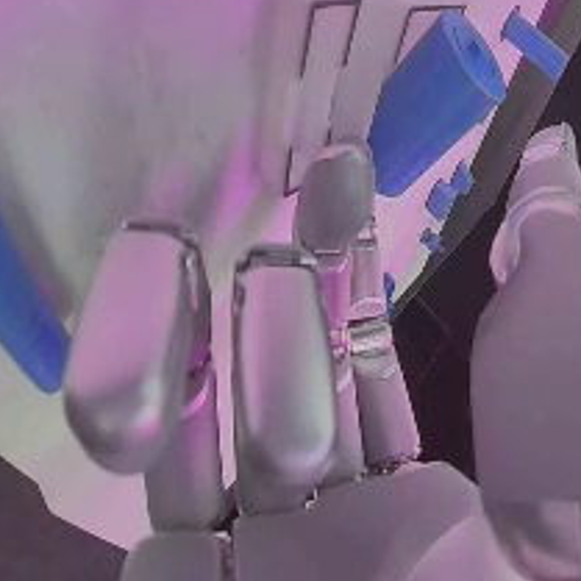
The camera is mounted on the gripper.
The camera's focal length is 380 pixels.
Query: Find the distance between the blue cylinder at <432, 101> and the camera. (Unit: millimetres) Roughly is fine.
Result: 110 millimeters.
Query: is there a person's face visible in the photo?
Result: no, there's no face anywhere in the photo.
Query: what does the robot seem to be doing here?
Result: it looks like the robot is reaching its hand toward some blue parts on a pale surface.
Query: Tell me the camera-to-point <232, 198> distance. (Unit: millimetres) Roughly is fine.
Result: 128 millimeters.
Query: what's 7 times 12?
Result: it's 84
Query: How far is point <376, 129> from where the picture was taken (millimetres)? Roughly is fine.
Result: 129 millimeters.
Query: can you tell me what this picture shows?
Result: it's a close-up of a grey robotic hand with jointed fingers over a pale, pink-tinted surface, with several blue objects around it and a dark floor beyond.
